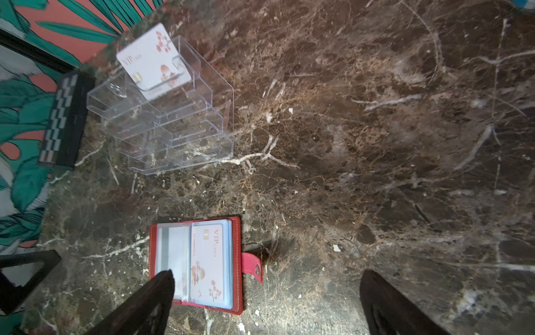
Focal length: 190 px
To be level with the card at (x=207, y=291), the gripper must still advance 8.7 centimetres.
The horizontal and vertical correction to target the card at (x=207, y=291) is 7.5 centimetres left and 14.4 centimetres down.
